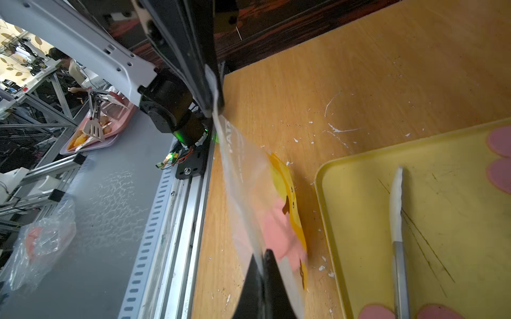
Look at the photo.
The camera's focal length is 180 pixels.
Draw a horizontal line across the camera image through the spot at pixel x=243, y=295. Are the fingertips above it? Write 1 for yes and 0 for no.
1

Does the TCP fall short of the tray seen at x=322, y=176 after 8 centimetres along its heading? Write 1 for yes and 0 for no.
1

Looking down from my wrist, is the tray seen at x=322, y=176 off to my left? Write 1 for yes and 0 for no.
0

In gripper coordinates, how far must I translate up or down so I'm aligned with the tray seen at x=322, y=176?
down: 5.8 centimetres

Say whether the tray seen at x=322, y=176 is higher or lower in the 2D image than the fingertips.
higher

